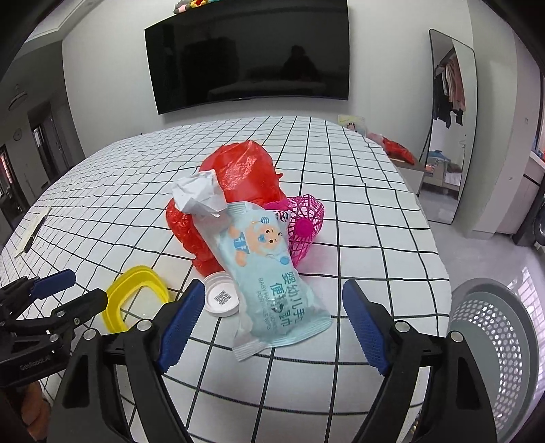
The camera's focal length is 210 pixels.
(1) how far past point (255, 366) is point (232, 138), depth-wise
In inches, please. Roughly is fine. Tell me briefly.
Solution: Seen from the camera, point (232, 138) lies further off than point (255, 366) by about 14 inches.
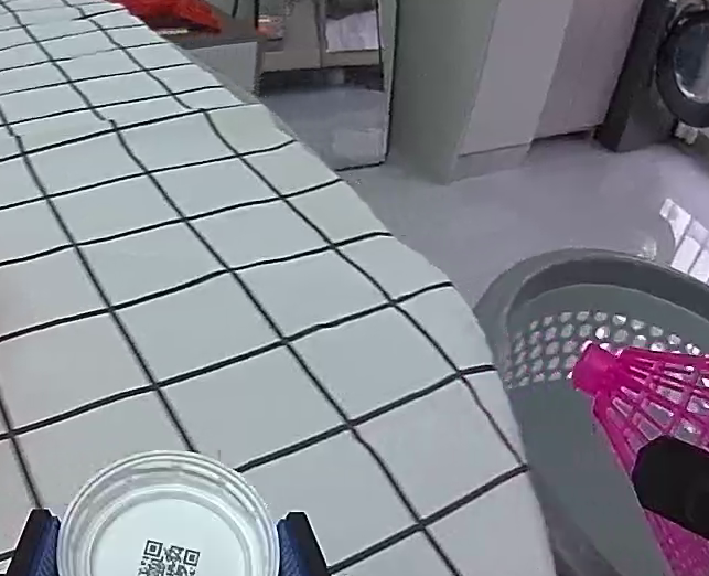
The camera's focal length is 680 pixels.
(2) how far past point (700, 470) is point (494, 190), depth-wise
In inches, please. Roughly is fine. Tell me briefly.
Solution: Seen from the camera, point (494, 190) lies further off than point (700, 470) by about 70 inches.
